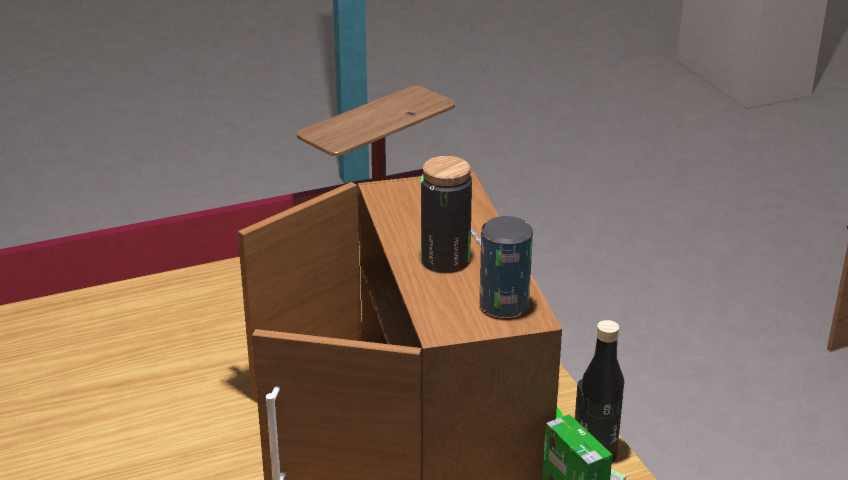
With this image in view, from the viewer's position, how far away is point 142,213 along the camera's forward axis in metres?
4.02

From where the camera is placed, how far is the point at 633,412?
3180 mm

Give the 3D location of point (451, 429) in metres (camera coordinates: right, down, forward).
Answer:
(0.036, 0.251, 1.712)

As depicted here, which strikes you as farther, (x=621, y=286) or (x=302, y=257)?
(x=621, y=286)

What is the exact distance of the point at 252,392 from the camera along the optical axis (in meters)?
2.03

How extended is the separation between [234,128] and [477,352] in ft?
9.90

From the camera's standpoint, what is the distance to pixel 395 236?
6.137 feet

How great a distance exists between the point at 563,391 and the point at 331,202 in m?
0.48

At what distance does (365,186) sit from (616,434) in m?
0.54

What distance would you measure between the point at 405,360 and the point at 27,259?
91.5 centimetres

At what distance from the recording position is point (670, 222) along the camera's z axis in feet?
13.04

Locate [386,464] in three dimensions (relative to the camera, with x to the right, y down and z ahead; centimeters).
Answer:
(-5.0, 30.1, 172.9)

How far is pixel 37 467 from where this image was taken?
190.5cm

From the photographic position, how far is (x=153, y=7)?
5.54 m

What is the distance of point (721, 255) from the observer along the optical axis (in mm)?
3809

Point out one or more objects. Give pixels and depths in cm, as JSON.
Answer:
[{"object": "bottle", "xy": [603, 390], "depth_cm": 183.6}]

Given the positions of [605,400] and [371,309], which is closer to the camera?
[605,400]

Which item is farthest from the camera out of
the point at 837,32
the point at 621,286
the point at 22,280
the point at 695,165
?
the point at 837,32
